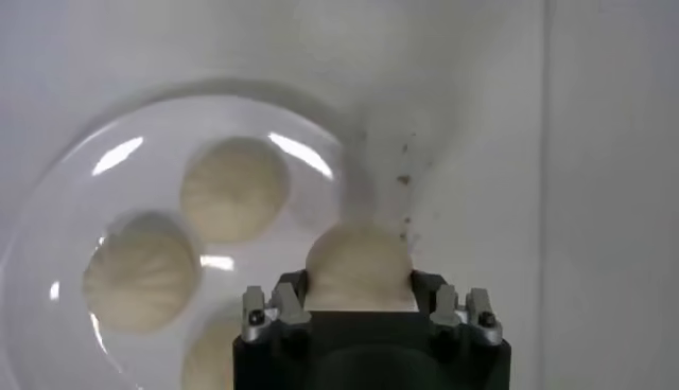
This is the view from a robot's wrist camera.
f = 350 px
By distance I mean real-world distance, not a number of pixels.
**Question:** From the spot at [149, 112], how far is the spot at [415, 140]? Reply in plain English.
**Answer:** They're about 26.3 centimetres apart.

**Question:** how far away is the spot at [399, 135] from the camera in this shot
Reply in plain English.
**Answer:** 37.2 centimetres, roughly.

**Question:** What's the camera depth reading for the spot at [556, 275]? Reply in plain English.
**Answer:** I'd estimate 37.7 centimetres.

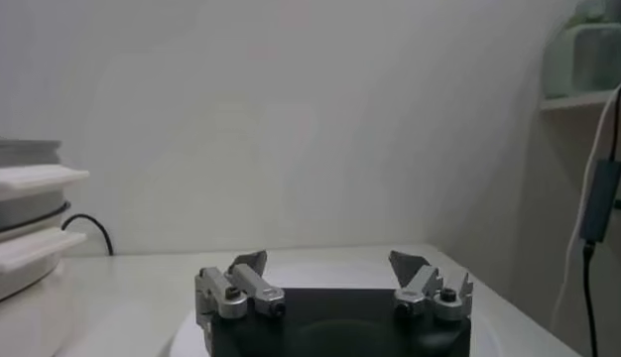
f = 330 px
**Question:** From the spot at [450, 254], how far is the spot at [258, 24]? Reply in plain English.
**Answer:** They're about 57.9 centimetres apart.

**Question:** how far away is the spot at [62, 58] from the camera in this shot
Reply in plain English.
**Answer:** 58.6 centimetres, roughly.

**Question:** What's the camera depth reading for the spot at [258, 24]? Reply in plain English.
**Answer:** I'd estimate 57.9 centimetres.

